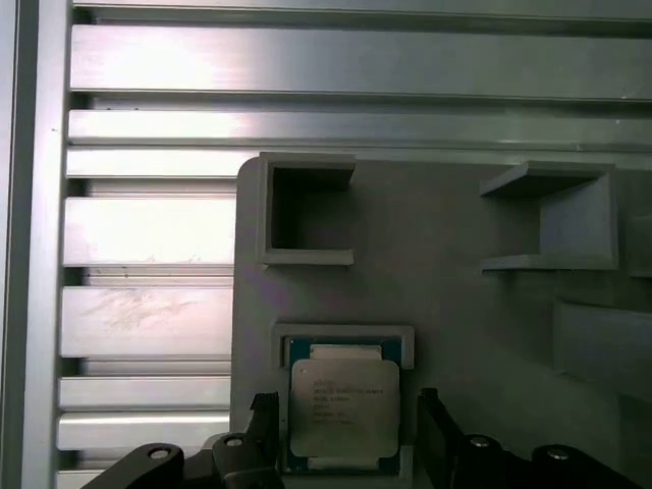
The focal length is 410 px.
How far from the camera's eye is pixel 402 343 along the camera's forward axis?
0.164 meters

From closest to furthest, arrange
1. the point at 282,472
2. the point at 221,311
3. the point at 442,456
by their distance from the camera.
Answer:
the point at 442,456 < the point at 282,472 < the point at 221,311

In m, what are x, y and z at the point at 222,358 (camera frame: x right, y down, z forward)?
(-0.045, 0.049, 0.179)

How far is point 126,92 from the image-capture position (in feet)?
0.603

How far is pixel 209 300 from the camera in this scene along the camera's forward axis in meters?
0.180

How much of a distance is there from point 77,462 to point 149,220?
0.112m

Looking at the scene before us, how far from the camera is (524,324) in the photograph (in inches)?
7.02

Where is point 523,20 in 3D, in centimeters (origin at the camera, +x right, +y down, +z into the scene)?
(9.6, -11.0, 19.3)

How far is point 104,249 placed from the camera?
18.0cm

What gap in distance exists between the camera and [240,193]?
17.8cm

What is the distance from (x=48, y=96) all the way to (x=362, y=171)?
0.147 m

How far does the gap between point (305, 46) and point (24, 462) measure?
223 mm

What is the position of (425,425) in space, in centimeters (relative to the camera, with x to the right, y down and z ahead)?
(3.4, 6.0, 13.6)

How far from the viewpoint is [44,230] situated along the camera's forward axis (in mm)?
179

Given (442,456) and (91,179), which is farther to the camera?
(91,179)

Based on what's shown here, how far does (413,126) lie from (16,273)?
191 millimetres

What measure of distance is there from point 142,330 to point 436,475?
5.21 inches

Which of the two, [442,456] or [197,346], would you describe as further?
[197,346]

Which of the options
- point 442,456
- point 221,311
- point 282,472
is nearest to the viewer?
point 442,456

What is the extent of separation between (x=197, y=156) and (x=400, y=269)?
0.105 meters

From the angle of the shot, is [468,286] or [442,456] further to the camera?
[468,286]

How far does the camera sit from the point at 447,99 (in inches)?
7.47

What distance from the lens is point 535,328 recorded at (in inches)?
7.02
